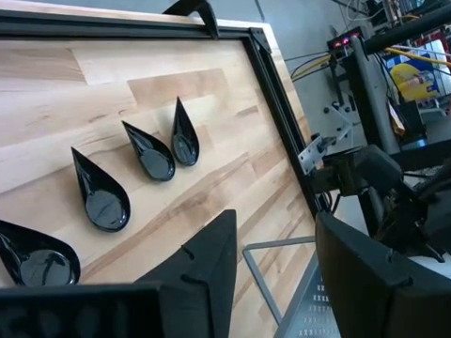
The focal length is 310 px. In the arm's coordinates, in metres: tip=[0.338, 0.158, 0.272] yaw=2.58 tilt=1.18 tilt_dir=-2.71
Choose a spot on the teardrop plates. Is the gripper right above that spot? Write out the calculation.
Teardrop plates: at (100, 192)
Going straight down, the gripper lands at: (9, 295)
Offset right in the picture ~ 0.038 m
Offset up in the picture ~ 0.102 m
Picture right, in the arm's axes = (cos(yaw), sin(yaw)) = (cos(2.58), sin(2.58)) = (-0.846, 0.533)
Picture up, in the arm's axes = (-sin(yaw), cos(yaw)) = (-0.533, -0.846)
Move = offset right * picture right + offset up * picture up = 0.038 * (-0.846, 0.533) + 0.102 * (-0.533, -0.846) = (-0.087, -0.066) m
New position = tip + move = (0.338, 0.158) + (-0.087, -0.066) = (0.251, 0.092) m
Length of the move = sqrt((-0.087)**2 + (-0.066)**2) = 0.109 m
Lined up (within 0.02 m)? 0.109 >= 0.02, so no
